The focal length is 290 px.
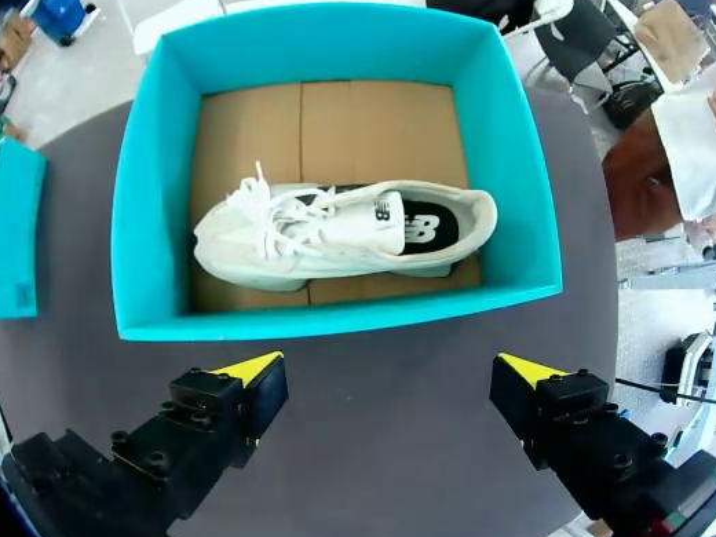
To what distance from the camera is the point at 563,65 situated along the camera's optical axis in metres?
0.74

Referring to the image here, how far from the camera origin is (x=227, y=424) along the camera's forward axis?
0.07 m

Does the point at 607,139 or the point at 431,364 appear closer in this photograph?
the point at 431,364

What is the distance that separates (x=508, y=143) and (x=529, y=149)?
1.41 inches

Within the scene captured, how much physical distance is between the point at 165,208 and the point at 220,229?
76 millimetres

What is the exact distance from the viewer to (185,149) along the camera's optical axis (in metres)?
0.28

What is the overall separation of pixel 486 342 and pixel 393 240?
21.6 centimetres

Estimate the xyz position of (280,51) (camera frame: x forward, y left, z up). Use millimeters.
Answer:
(255, 98, 244)

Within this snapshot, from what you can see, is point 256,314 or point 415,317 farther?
point 256,314

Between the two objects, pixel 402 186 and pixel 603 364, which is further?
pixel 603 364

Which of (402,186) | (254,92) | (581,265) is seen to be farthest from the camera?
(581,265)

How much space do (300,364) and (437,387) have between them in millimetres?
168

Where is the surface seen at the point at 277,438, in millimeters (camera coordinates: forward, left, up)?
(313, 107, -214)

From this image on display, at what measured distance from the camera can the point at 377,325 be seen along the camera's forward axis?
0.613 feet

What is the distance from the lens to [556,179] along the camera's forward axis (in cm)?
36.3

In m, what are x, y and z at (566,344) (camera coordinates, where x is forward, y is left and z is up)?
(0.352, -0.317, -0.125)

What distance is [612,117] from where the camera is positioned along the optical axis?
4.102 ft

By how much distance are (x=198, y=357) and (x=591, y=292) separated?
0.58 m

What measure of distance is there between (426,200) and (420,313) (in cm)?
11.8

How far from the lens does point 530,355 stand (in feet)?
1.13

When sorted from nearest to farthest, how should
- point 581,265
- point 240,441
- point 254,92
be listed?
1. point 240,441
2. point 254,92
3. point 581,265

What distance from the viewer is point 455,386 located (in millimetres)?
334

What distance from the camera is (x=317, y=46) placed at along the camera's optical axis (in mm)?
255
